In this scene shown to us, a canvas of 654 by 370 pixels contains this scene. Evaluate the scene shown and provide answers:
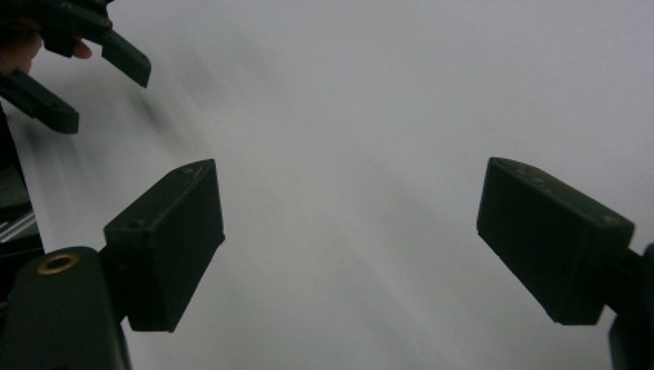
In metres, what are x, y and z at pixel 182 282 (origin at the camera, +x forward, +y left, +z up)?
(0.077, 0.033, -0.023)

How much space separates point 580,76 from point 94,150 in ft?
1.32

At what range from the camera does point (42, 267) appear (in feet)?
0.21

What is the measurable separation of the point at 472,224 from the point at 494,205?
0.386 ft

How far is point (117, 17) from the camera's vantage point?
0.41 metres

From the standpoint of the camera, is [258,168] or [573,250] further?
[258,168]

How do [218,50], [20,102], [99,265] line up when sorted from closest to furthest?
[99,265] < [20,102] < [218,50]

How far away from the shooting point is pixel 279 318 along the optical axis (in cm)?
19.7

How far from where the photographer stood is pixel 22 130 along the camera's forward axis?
336 mm

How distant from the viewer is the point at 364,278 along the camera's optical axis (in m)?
0.20

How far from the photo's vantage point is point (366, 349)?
0.591 feet

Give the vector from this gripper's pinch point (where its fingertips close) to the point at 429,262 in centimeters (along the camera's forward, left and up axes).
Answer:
(8.5, -5.2, -3.9)

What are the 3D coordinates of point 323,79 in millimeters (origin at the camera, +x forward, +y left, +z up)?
(291, 3, 91)

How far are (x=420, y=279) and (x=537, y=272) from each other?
117 millimetres

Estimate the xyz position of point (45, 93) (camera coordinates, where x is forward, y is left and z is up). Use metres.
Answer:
(0.200, 0.169, 0.055)

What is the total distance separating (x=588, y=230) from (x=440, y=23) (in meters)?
0.28

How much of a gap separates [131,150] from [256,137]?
0.12m

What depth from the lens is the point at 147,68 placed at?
253 millimetres

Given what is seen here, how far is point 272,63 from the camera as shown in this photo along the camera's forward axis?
315mm

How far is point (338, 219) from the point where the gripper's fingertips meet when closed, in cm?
11.1

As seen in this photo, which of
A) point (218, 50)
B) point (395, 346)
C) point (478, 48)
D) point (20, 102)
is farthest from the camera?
point (218, 50)

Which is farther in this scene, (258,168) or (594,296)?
(258,168)

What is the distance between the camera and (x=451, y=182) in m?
0.22

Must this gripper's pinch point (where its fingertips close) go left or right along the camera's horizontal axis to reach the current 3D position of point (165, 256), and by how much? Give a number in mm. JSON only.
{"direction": "left", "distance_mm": 43}

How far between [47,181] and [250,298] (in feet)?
0.76

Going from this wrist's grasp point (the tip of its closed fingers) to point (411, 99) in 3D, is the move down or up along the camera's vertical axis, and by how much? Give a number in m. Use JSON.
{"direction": "up", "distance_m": 0.073}

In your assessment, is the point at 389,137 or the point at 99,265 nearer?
the point at 99,265
